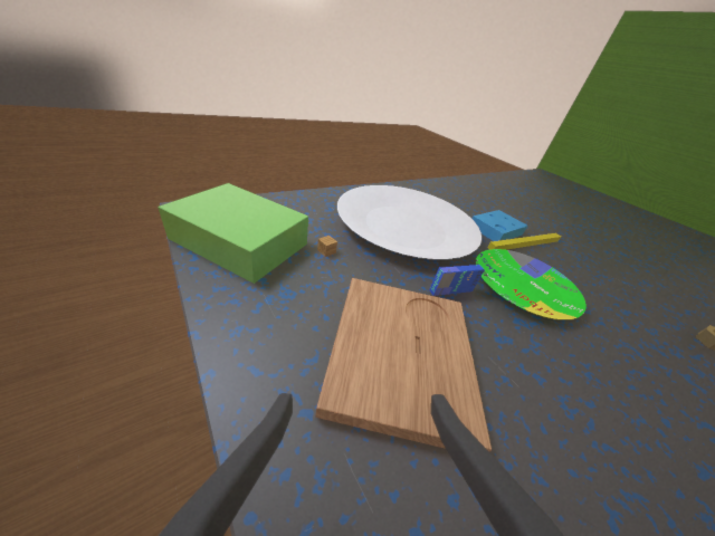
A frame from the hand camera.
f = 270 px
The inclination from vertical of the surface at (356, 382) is 90°.
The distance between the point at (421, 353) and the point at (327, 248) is 189 millimeters.
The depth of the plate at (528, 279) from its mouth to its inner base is 10 millimeters.
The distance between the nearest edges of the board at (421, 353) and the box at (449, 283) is 19 millimeters.
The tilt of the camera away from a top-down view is 52°.
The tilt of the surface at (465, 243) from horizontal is 25°.
